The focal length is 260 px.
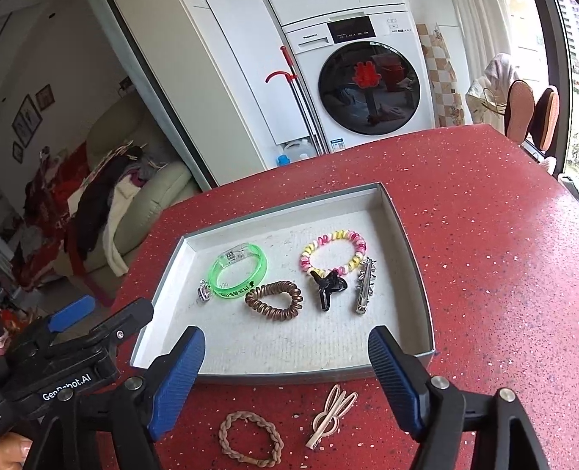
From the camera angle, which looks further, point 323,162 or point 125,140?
point 125,140

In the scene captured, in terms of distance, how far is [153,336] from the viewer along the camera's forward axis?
264 millimetres

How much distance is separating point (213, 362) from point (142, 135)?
4.860ft

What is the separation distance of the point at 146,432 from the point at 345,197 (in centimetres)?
30.2

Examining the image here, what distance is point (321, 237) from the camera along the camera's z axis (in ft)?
0.972

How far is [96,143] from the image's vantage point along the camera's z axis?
4.463ft

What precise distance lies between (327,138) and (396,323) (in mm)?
1237

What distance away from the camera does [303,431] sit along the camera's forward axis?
158 millimetres

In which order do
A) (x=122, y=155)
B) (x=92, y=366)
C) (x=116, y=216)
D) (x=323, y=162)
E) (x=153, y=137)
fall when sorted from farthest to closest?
1. (x=153, y=137)
2. (x=122, y=155)
3. (x=116, y=216)
4. (x=323, y=162)
5. (x=92, y=366)

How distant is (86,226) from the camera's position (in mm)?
947

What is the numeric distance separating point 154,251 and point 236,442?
394 mm

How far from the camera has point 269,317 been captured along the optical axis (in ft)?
0.815

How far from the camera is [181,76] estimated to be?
853mm

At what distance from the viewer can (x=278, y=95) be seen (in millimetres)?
1193

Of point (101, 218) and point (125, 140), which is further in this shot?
point (125, 140)

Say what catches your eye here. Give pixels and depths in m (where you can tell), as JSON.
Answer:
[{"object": "red speckled table", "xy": [504, 249], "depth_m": 0.204}, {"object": "shallow grey tray", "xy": [415, 278], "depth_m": 0.195}, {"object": "pink-yellow spiral tie", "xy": [335, 253]}, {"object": "braided beige bracelet", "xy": [250, 439]}, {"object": "green bangle", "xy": [241, 276]}, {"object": "beige rabbit clip", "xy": [331, 416], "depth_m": 0.159}]

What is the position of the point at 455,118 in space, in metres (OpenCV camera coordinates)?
(0.886, -0.655, 1.098)

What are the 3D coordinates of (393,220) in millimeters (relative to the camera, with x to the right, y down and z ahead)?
(110, -17, 261)
